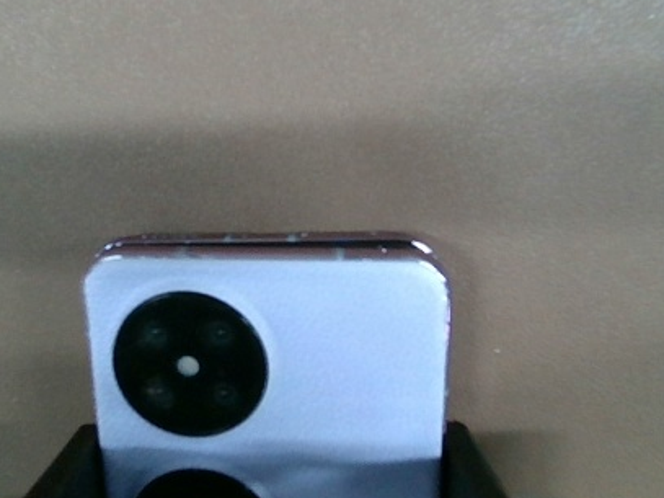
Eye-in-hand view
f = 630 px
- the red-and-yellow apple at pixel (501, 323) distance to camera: Red-and-yellow apple not found
- range to the lilac phone at pixel (268, 356): 12.3 cm
- point (183, 301) distance from viewpoint: 11.9 cm
